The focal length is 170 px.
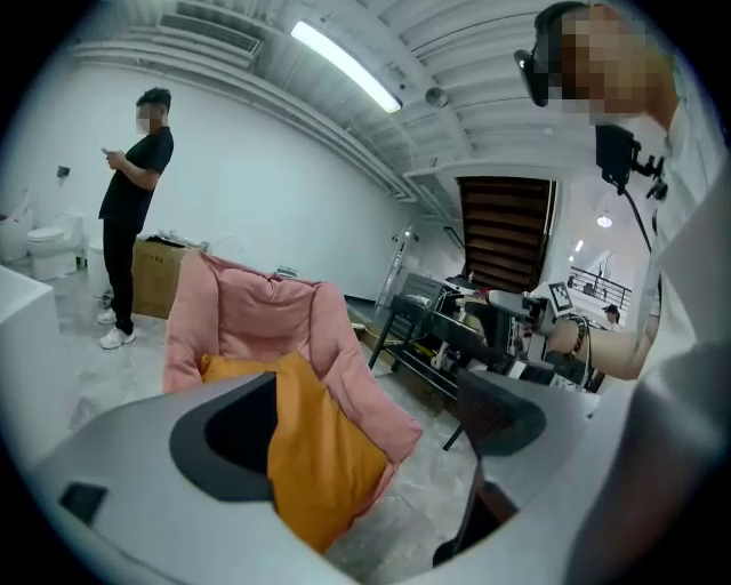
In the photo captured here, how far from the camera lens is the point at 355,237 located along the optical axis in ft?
9.862

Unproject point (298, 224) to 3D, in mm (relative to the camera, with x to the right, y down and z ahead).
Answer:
(-1011, -958, 2304)

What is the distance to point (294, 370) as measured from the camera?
488mm

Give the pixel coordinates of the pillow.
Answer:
(326, 457)

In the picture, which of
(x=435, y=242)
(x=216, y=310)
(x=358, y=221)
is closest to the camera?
(x=216, y=310)

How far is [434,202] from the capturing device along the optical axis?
297.3 centimetres

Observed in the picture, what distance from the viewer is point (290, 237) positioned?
228.9 centimetres

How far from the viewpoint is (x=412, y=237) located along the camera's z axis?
13.048 ft

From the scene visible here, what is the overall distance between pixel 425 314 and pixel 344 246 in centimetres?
207.0

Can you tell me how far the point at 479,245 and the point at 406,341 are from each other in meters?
2.276

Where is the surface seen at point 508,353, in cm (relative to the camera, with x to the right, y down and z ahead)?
(26.6, 12.0, 26.5)

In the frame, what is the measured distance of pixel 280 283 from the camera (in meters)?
0.622

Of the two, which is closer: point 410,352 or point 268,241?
point 410,352

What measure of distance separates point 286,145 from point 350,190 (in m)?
1.204

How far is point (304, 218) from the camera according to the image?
2.333m

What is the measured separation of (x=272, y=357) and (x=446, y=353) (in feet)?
4.836

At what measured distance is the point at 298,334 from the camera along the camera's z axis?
671 mm

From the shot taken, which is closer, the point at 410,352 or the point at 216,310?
the point at 216,310
